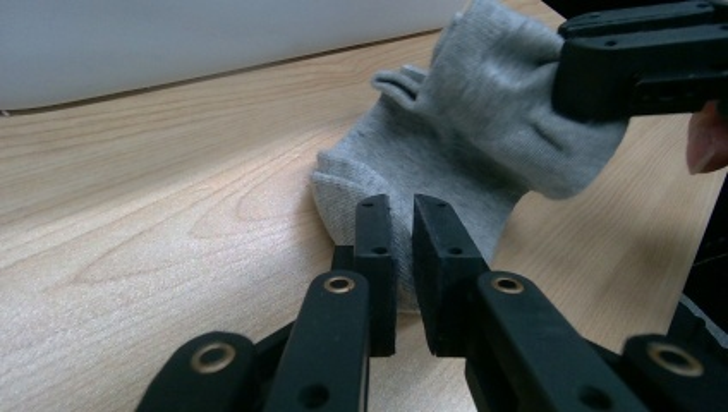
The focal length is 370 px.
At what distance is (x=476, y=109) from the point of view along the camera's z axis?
0.112 meters

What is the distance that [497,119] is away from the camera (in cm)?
11.1

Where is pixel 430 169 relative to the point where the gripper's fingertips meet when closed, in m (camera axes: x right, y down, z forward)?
(0.013, -0.020, 0.013)

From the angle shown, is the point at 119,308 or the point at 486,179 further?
the point at 486,179

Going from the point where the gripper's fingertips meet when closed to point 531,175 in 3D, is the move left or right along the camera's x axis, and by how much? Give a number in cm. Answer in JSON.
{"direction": "right", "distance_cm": 4.2}

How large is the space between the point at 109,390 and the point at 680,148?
0.393 m

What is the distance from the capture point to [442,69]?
0.373ft

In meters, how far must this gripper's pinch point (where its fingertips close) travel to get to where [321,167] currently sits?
0.038

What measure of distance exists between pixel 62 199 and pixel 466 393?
5.33 inches

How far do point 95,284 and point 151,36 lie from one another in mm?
84

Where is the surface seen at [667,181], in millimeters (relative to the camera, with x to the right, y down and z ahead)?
(210, -18, 257)

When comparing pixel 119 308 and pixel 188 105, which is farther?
pixel 188 105

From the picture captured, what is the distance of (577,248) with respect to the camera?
179mm

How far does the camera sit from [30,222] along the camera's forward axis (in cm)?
10.2

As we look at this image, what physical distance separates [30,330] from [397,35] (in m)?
0.220

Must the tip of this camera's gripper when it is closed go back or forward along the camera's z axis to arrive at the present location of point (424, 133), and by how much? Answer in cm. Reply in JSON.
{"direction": "forward", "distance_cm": 2.0}

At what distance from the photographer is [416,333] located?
119 mm

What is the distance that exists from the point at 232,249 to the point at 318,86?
0.099 m

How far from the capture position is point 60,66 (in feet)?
0.377

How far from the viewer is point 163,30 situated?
0.128m

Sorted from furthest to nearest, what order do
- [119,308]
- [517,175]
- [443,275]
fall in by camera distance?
[517,175]
[119,308]
[443,275]

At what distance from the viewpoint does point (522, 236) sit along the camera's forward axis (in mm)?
170

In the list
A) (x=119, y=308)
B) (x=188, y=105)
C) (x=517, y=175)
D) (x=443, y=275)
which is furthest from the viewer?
(x=188, y=105)

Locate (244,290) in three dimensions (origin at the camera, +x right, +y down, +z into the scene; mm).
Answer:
(-36, 25, 112)

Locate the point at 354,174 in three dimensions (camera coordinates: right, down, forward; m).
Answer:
(-0.003, -0.010, 0.116)

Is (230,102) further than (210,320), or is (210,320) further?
(230,102)

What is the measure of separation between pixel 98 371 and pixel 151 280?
0.081 ft
